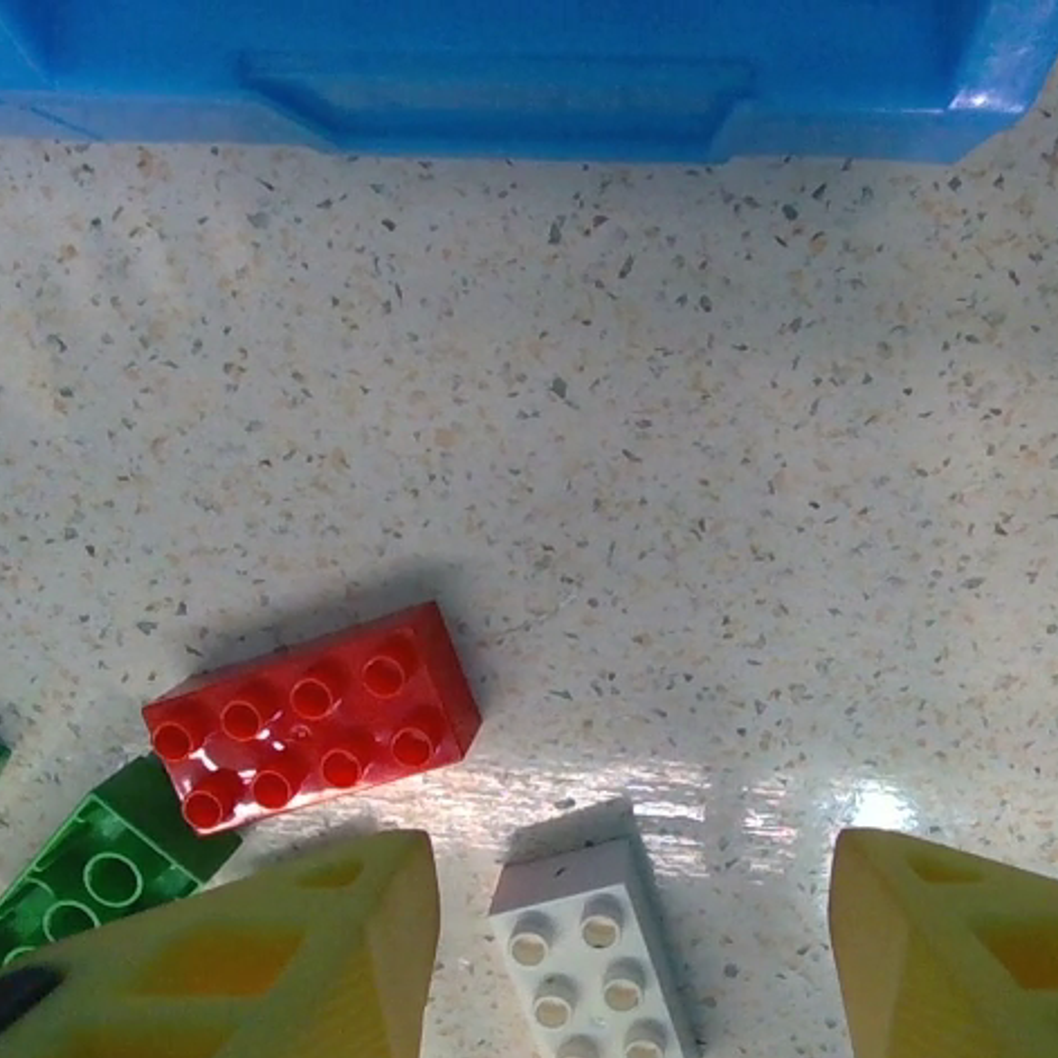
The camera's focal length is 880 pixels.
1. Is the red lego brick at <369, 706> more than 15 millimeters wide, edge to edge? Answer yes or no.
yes
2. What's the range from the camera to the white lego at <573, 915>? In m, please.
0.189 meters
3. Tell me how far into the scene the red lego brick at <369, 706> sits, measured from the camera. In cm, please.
18.4 centimeters
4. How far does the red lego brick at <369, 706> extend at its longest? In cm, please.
6.6 centimeters
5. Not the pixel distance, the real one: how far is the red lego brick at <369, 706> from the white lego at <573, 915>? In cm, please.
6.3 centimeters
